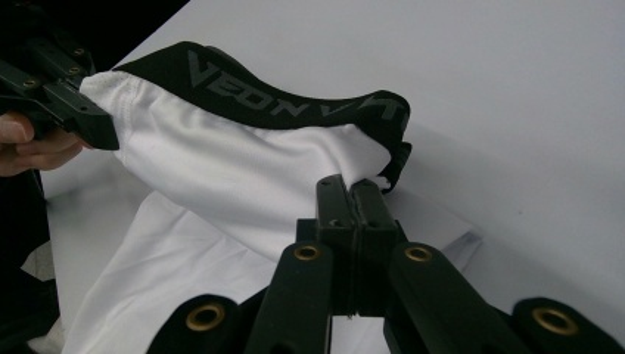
1. What distance separates the point at 62,236 from the camera?
A. 18 centimetres
B. 31 centimetres
C. 11 centimetres
D. 6 centimetres
B
2. Distance of the point at 438,52 relative to the point at 532,183?
A. 48 centimetres
B. 12 centimetres
C. 24 centimetres
D. 96 centimetres
B
3. Depth check: which is nearer the camera, the point at 438,52 or the point at 513,75?
A. the point at 438,52
B. the point at 513,75
B
4. Please compute the straight-line distance between the point at 62,236 and the point at 513,75.
A. 40 centimetres
B. 71 centimetres
A
